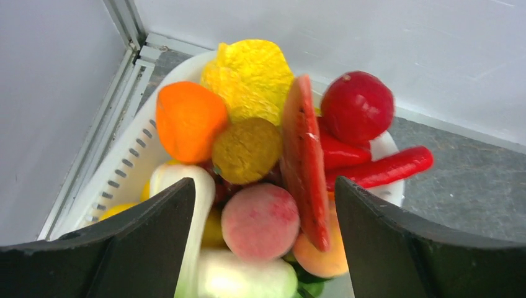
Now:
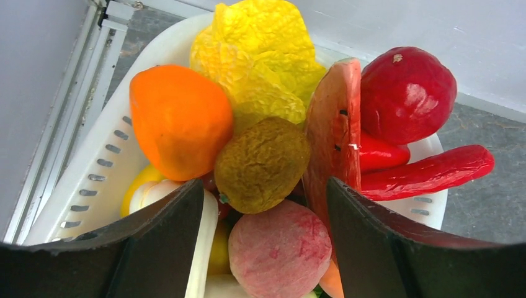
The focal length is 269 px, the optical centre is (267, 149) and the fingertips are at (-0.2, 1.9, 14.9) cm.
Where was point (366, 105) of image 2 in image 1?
[328, 112]
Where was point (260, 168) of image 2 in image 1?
[242, 145]
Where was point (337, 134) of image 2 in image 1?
[299, 127]
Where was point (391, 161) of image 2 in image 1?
[354, 159]
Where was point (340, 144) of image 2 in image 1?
[301, 134]
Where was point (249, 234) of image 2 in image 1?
[235, 203]
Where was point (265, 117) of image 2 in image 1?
[249, 117]
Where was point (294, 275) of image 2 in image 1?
[268, 230]
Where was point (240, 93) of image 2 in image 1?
[233, 101]
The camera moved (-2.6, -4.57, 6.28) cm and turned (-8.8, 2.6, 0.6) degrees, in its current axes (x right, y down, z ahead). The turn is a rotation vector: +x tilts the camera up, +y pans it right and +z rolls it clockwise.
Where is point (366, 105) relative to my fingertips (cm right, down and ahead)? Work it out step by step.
In image 1: (328, 112)
Lens distortion: small
Corrected for the turn = (328, 112) rotated by (8.8, -2.6, -0.6) degrees = (316, 69)
Disparity in x = 316 − 366 = -50 px
Pixels from centre = 316 − 267 = 49 px
Depth = (focal length × move right − pixels from centre × move ahead) ÷ disparity = (269 × (-2.6) − 49 × 6.28) ÷ (-50) = (-699.4 − 307.72) ÷ (-50) = -1007.12 ÷ (-50) = 20.1 cm
Right of the camera = (x − centre x) × depth ÷ focal length = (366 − 267) × 20.1 ÷ 269 = 7.4 cm
Down from the camera = (y − centre y) × depth ÷ focal length = (105 − 149) × 20.1 ÷ 269 = -3.3 cm
Offset = (right, down, depth) − fingertips = (7.4, -3.3, 20.1) − (-0.2, 1.9, 14.9) = (7.6, -5.2, 5.2) cm
Between the fingers? no
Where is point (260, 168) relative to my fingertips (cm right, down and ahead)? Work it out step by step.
In image 1: (242, 145)
Lens distortion: small
Corrected for the turn = (242, 145) rotated by (8.8, -2.6, -0.6) degrees = (229, 103)
Disparity in y = 103 − 168 = -65 px
Pixels from centre = 103 − 149 = -46 px
Depth = (focal length × move down − pixels from centre × move ahead) ÷ disparity = (269 × (-4.57) − (-46) × 6.28) ÷ (-65) = (-1229.33 − (-288.88)) ÷ (-65) = -940.45 ÷ (-65) = 14.5 cm
Right of the camera = (x − centre x) × depth ÷ focal length = (260 − 267) × 14.5 ÷ 269 = -0.4 cm
Down from the camera = (y − centre y) × depth ÷ focal length = (168 − 149) × 14.5 ÷ 269 = 1.0 cm
Offset = (right, down, depth) − fingertips = (-0.4, 1.0, 14.5) − (-0.2, 1.9, 14.9) = (-0.2, -0.9, -0.4) cm
Between the fingers? yes
